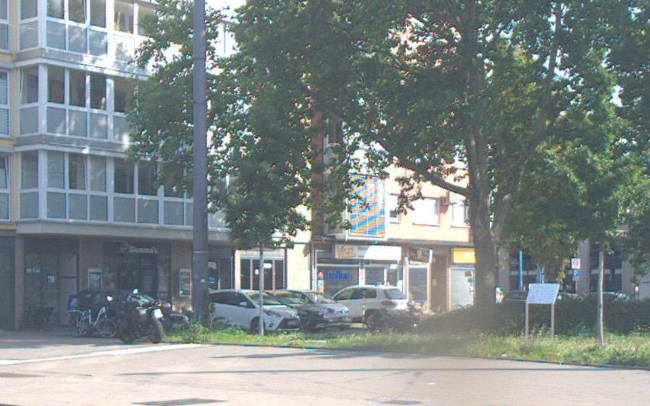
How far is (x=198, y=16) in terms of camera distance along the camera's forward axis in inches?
1280

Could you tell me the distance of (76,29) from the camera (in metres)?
41.8

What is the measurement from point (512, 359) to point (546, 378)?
2.99 metres

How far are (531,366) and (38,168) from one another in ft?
82.0

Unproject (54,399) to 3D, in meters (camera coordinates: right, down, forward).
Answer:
(-3.22, 2.24, 14.38)

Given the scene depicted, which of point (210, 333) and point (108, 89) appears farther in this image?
point (108, 89)

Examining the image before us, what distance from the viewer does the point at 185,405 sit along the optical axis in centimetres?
1373

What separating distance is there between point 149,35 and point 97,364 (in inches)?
760

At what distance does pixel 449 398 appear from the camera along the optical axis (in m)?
14.6

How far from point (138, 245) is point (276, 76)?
1458cm

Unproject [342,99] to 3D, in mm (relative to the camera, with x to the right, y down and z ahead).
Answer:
(545, -3061, 38158)

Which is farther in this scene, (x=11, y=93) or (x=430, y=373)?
(x=11, y=93)

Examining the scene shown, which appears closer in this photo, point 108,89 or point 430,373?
point 430,373

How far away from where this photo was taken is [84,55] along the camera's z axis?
1643 inches

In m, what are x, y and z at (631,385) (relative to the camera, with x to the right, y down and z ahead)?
(4.23, 2.40, 16.76)

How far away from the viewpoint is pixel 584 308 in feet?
101

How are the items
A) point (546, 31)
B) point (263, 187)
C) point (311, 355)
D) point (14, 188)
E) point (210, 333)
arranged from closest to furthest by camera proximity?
point (311, 355) → point (210, 333) → point (263, 187) → point (546, 31) → point (14, 188)

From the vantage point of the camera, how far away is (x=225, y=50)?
3963cm

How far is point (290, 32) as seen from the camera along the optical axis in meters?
35.2

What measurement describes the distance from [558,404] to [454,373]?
410 cm

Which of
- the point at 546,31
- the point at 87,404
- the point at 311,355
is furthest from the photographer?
the point at 546,31

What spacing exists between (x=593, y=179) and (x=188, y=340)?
350 inches

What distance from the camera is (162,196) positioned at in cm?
4444
